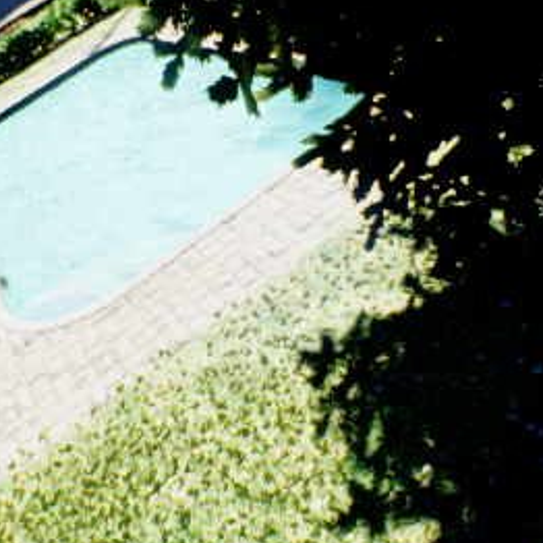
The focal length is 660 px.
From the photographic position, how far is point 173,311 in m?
11.5

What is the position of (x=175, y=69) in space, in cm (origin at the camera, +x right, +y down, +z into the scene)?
(-107, -225, 706)

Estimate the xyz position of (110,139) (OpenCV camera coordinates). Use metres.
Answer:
(-7.04, -5.80, 27.97)

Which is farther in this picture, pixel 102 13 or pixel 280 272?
pixel 102 13

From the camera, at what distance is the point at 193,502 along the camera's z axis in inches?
328

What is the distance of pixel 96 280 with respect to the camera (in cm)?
1503

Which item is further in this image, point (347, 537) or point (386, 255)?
point (386, 255)

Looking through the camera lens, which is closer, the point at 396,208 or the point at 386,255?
the point at 396,208

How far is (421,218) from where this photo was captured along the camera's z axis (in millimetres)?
10679

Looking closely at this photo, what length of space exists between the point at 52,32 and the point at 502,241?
1403 inches

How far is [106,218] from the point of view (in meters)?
21.1

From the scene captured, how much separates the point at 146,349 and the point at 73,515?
2.84 meters

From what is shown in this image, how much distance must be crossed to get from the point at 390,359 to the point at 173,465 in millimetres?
3071

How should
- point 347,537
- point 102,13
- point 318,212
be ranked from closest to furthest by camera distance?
point 347,537 → point 318,212 → point 102,13

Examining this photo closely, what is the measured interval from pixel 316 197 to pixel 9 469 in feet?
22.4

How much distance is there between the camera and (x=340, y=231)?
37.0 ft

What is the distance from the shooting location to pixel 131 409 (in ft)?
33.1

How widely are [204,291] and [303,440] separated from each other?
384cm

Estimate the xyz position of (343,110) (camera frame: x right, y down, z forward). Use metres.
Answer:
(1.89, -4.35, 17.67)

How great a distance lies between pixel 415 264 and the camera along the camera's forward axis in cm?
997

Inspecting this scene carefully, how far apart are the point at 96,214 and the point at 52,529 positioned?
46.7 feet

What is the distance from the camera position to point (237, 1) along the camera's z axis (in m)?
4.99

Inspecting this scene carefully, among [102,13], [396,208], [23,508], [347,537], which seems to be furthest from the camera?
[102,13]
